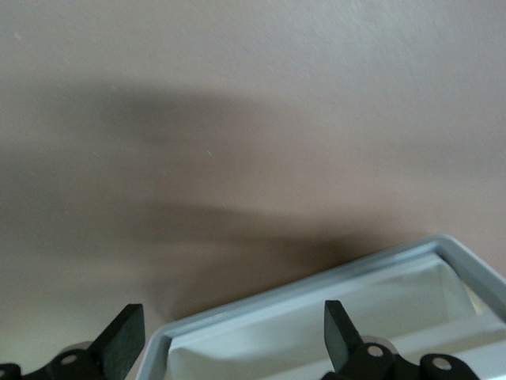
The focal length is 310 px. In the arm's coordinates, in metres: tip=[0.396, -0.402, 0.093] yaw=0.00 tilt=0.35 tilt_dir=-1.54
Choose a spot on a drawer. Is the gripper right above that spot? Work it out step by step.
Drawer: pixel (316, 313)
Going straight down, the gripper lands at: (241, 217)
Gap right in the image ≈ 0.062 m
Gap up in the image ≈ -0.078 m
Image right, in the arm's axes = (cos(yaw), sin(yaw)) = (cos(0.00), sin(0.00)) = (1.000, 0.000)
Image up, in the arm's axes = (-sin(yaw), cos(yaw)) = (0.000, 1.000)
Move = gap right × image right + gap up × image up = 0.062 × (1.000, 0.000) + (-0.078) × (0.000, 1.000) = (0.062, -0.078) m
New position = tip + move = (0.396, -0.402) + (0.062, -0.078) = (0.458, -0.480) m
Distance to move = √(0.062² + (-0.078)²) = 0.100 m
Lined up (within 0.02 m)? 0.100 ≥ 0.02, so no
